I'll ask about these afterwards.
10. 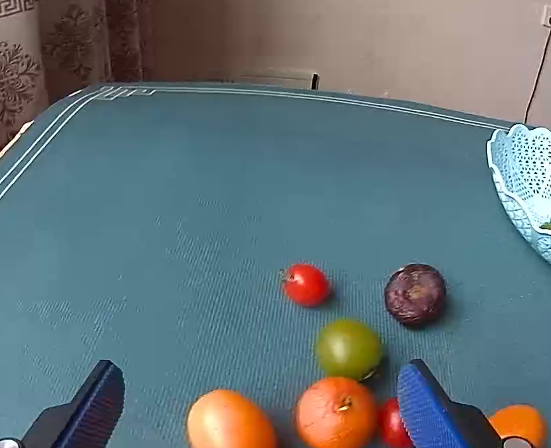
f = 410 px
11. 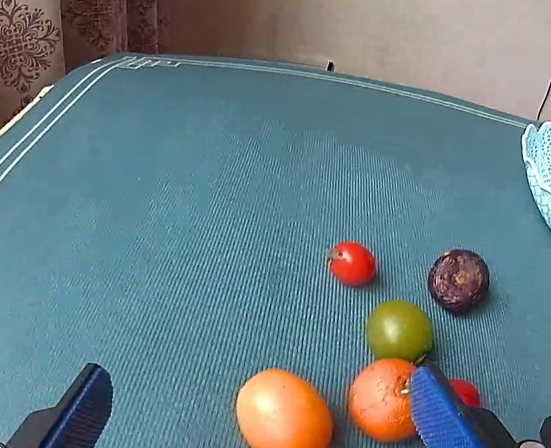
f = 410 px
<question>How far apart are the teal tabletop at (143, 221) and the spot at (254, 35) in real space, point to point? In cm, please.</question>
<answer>129.3 centimeters.</answer>
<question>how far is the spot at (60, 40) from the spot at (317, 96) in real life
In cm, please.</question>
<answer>39.6 centimeters.</answer>
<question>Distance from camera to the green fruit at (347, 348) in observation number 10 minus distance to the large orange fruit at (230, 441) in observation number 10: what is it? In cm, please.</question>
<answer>4.4 centimeters.</answer>
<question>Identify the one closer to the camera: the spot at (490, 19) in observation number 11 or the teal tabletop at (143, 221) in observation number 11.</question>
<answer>The teal tabletop at (143, 221) in observation number 11.</answer>
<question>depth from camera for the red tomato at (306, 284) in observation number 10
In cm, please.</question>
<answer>24.4 centimeters.</answer>
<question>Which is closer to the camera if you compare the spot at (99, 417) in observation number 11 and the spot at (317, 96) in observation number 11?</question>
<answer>The spot at (99, 417) in observation number 11.</answer>
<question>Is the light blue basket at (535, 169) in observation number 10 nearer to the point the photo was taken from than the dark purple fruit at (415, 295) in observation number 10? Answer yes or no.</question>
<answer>No.</answer>
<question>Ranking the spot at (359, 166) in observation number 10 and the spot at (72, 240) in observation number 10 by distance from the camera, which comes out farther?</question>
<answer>The spot at (359, 166) in observation number 10.</answer>
